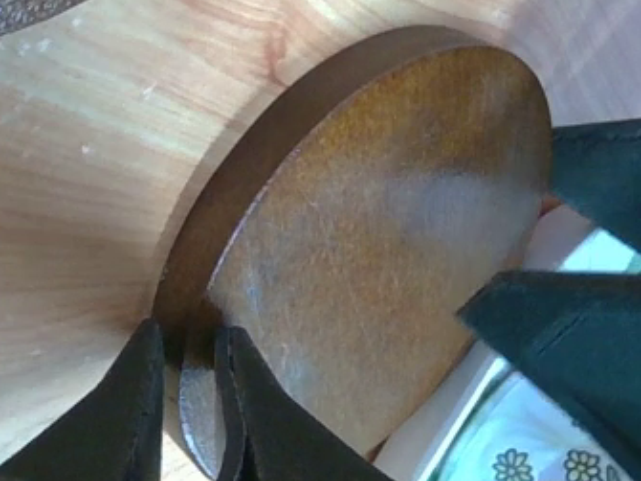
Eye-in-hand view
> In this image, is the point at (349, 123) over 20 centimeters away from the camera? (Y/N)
N
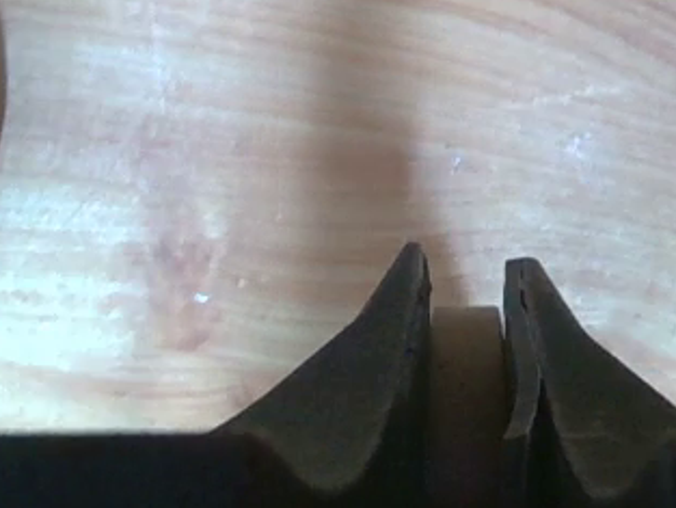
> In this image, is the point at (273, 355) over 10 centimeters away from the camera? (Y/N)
Y
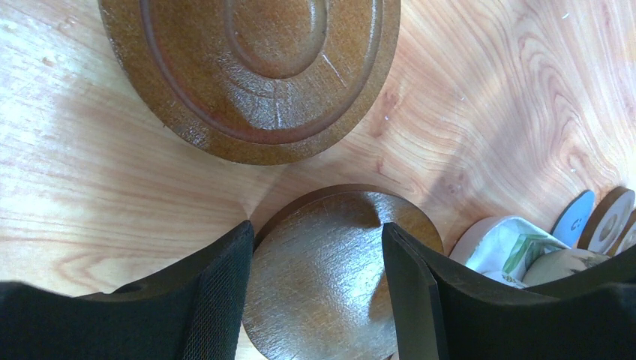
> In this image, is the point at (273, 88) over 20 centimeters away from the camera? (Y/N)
N
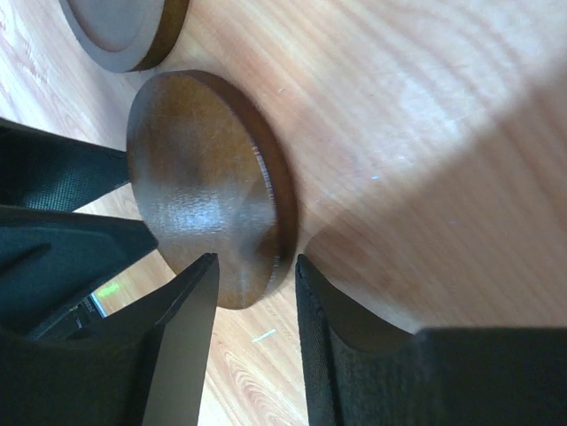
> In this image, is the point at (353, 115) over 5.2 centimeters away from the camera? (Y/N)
Y
